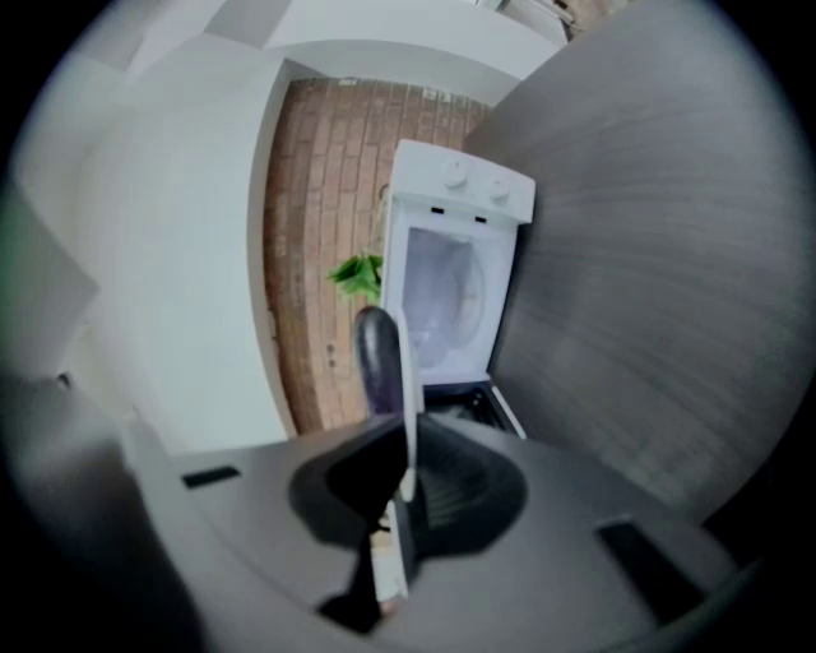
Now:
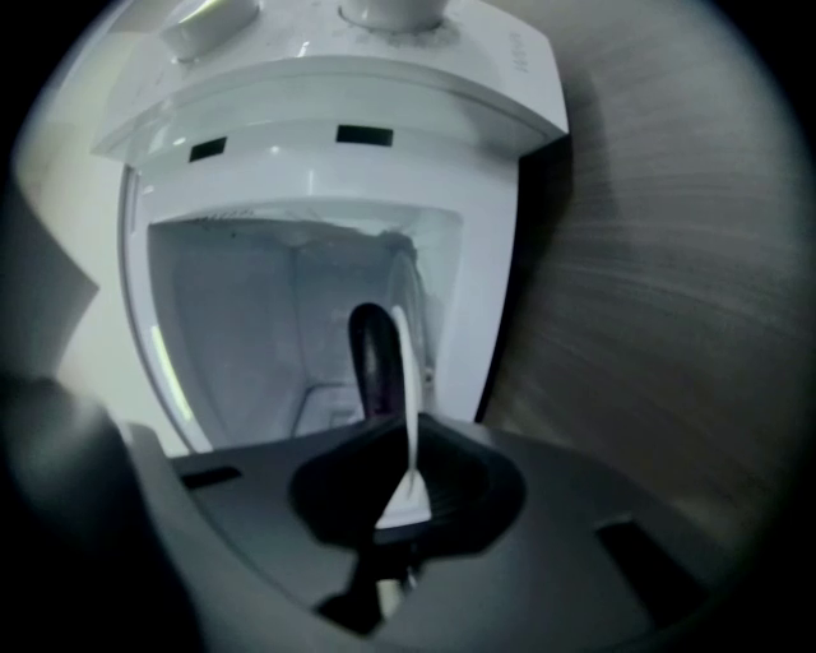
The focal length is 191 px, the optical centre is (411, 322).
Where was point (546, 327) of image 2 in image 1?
[523, 275]
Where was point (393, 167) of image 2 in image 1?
[485, 229]
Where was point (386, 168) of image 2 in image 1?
[484, 230]
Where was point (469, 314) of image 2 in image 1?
[500, 270]
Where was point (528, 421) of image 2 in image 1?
[520, 305]
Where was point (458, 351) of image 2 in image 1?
[496, 282]
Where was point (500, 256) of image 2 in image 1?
[509, 254]
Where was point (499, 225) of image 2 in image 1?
[509, 245]
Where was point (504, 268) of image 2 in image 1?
[510, 258]
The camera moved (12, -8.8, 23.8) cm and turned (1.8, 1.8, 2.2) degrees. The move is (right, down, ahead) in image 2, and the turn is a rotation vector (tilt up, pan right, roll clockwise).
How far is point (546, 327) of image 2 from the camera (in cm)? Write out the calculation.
Same point in image 1: (523, 275)
Lens distortion: too large to triangulate
Depth ≈ 9.1 cm
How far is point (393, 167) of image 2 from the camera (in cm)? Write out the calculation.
Same point in image 1: (485, 229)
Lens distortion: too large to triangulate
Depth ≈ 6.9 cm
